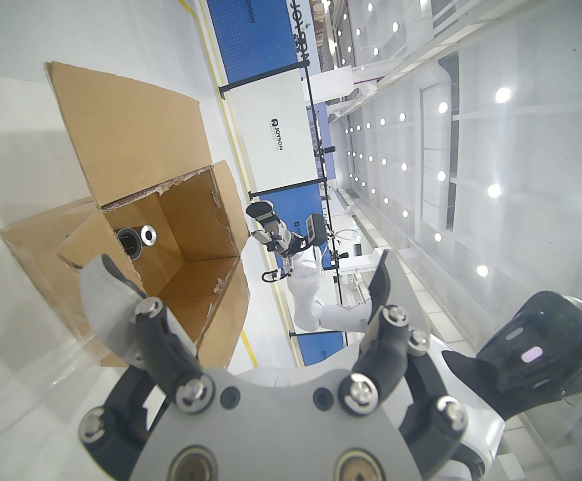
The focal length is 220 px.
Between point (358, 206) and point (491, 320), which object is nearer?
point (491, 320)

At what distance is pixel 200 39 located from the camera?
2.352m

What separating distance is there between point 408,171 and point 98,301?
24.947 feet

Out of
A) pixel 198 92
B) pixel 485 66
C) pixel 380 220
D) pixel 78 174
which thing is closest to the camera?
pixel 78 174

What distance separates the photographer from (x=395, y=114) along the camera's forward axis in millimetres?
6309

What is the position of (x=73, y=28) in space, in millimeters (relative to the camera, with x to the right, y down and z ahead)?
(-971, -1023, 880)

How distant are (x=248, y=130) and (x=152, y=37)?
1.437 meters

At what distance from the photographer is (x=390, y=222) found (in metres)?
7.389

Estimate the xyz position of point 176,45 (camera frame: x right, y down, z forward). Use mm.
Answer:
(-906, -1770, 1824)

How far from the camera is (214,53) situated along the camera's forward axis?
2.504 metres

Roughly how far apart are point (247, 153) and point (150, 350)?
3165 millimetres

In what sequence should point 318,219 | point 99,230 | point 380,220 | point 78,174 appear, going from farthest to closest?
point 380,220 > point 318,219 > point 78,174 > point 99,230

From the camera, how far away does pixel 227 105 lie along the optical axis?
2.764 m

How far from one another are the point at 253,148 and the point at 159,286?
280.1 cm

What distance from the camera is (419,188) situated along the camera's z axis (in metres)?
6.003

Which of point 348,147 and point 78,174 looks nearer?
point 78,174

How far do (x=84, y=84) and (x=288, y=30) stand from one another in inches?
124.24

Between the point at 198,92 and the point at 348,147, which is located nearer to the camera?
the point at 198,92

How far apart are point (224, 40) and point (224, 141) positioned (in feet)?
3.834

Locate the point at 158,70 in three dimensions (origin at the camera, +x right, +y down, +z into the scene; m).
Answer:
(-0.885, -1.284, 1.525)

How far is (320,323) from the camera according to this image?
757mm

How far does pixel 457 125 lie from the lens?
4585 millimetres

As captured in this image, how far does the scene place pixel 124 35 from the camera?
121.4cm
